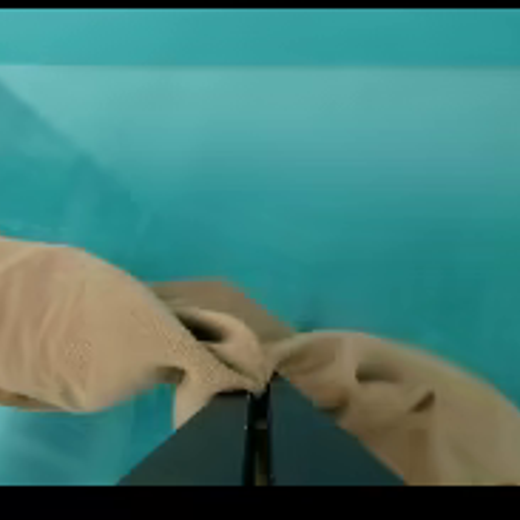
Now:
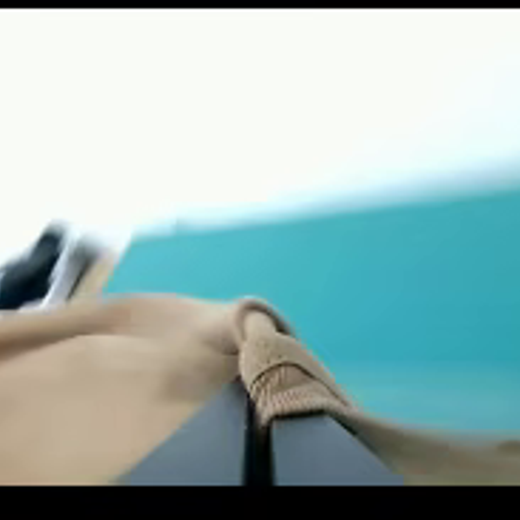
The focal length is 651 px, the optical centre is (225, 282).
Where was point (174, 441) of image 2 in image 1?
on the gripper
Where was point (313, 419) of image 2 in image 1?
on the gripper
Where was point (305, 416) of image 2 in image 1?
on the gripper
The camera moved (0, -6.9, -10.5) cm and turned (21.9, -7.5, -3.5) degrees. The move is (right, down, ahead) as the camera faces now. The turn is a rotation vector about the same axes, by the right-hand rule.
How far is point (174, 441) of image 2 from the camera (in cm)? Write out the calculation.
Match in image 1: it moves with the camera, so can't triangulate
Depth ≈ 12.2 cm
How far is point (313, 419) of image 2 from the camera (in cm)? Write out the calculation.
Match in image 1: it moves with the camera, so can't triangulate
Depth ≈ 13.3 cm
